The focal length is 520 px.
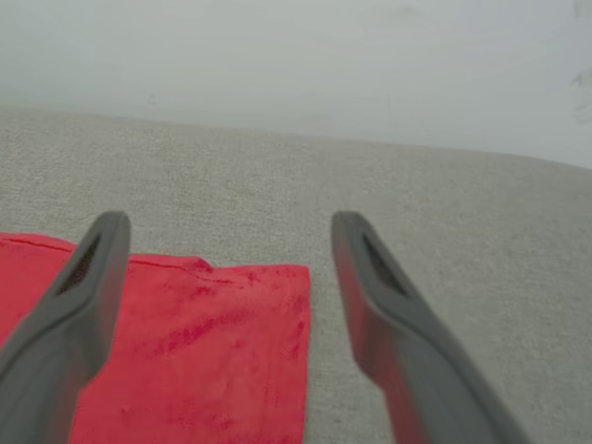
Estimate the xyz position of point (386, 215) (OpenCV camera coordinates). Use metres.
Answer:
(0.059, -0.005, 0.353)

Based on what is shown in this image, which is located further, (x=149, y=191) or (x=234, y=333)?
(x=149, y=191)

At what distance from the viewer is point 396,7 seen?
51.8cm

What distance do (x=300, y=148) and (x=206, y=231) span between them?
0.455 feet

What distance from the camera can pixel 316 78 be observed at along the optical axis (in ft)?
1.849

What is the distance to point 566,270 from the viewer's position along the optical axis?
338 millimetres

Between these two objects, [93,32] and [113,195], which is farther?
[93,32]

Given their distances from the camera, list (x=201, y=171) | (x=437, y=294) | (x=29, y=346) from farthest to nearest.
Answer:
(x=201, y=171)
(x=437, y=294)
(x=29, y=346)

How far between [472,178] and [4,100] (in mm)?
534

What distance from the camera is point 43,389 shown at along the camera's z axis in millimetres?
67

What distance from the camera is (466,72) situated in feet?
1.830

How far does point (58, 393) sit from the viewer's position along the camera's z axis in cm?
6.9

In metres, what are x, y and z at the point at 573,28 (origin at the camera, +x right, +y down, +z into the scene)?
(0.270, -0.190, 0.527)

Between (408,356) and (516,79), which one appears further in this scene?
(516,79)

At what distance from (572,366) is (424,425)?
247 millimetres

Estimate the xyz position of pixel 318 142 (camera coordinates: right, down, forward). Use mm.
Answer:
(18, -68, 434)

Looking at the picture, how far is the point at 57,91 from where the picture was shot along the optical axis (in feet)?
1.893

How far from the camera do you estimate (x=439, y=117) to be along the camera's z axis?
0.589 m

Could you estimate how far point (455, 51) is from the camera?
54.4 centimetres

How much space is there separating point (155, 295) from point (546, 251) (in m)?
0.248

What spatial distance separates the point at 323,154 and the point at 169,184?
13.2cm

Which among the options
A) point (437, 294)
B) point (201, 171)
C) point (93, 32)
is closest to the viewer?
point (437, 294)

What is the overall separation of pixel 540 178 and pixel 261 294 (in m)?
0.266
